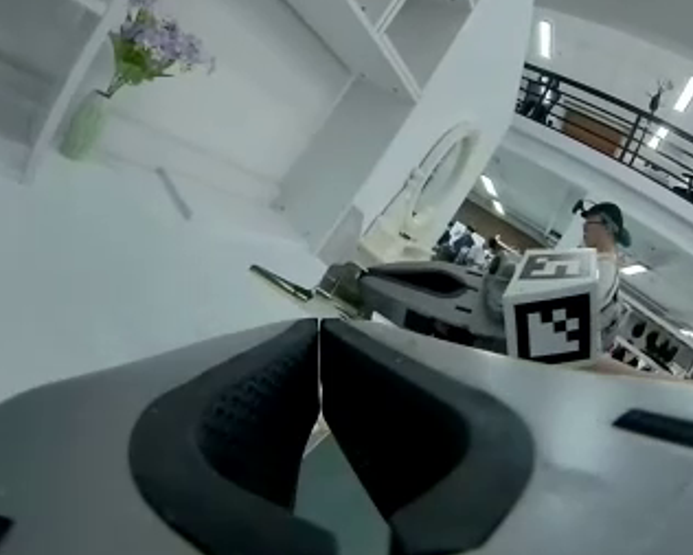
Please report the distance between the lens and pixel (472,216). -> 572.2 cm
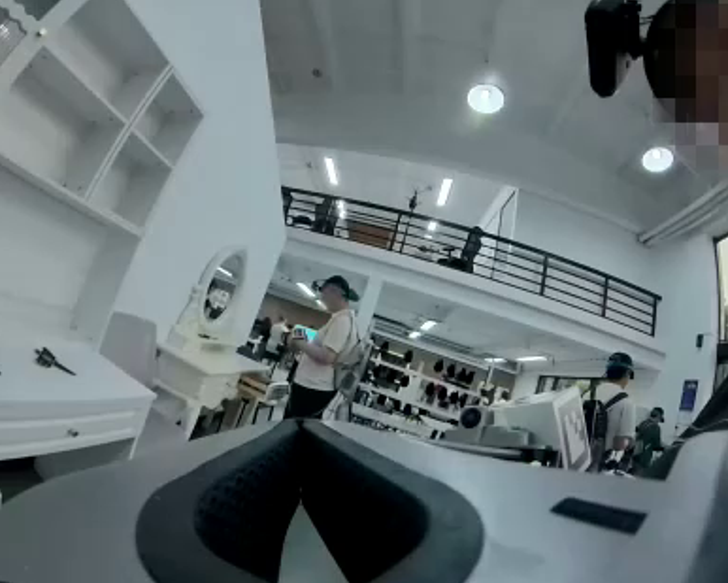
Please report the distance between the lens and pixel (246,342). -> 267.6 cm
